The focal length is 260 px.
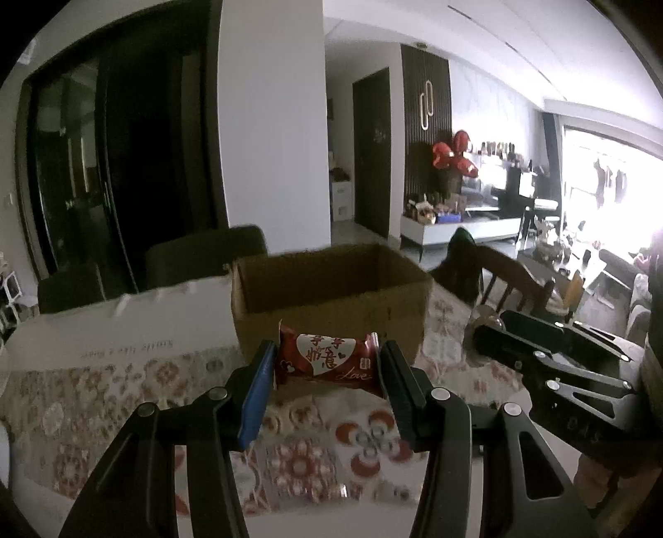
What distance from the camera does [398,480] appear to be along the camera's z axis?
0.205 meters

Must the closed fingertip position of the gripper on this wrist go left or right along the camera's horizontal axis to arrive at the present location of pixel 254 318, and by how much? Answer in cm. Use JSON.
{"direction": "left", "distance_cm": 7.0}

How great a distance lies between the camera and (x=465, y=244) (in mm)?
663

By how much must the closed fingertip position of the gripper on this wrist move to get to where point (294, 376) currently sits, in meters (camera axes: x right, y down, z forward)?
(-0.015, 0.008, -0.023)

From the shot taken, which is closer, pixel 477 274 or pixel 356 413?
pixel 356 413

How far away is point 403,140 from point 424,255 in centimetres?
119.7

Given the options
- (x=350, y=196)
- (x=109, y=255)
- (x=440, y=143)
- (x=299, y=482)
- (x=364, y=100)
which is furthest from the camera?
(x=350, y=196)

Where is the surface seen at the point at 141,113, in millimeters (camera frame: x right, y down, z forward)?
(-1073, -964, 913)

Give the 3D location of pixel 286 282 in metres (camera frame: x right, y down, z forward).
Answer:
(-0.063, 0.002, 0.382)

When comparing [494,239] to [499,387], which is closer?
[499,387]

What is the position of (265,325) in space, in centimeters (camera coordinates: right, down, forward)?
(-6.1, 4.3, 24.1)

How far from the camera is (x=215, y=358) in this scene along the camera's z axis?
37.9 cm

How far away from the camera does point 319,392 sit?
0.320 m

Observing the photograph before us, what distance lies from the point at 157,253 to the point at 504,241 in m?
3.723

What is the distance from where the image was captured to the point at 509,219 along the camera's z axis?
8.724 ft

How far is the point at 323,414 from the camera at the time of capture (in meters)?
0.293

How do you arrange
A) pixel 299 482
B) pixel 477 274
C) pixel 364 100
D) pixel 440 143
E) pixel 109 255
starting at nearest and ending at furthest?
pixel 299 482 → pixel 477 274 → pixel 109 255 → pixel 440 143 → pixel 364 100

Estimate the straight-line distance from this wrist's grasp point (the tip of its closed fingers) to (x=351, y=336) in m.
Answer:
0.153

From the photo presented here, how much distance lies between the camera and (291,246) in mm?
1492

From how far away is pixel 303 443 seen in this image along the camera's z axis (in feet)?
0.837

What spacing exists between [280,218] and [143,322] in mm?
1044

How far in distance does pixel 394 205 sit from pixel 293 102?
5.907 ft

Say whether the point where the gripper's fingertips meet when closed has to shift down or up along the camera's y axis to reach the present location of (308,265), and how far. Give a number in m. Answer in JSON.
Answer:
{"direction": "up", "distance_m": 0.059}

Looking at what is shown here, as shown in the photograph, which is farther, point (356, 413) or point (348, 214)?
point (348, 214)

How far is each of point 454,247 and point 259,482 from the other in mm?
734

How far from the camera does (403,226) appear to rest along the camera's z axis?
251.2 cm

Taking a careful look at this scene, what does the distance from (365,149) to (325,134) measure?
6.613 ft
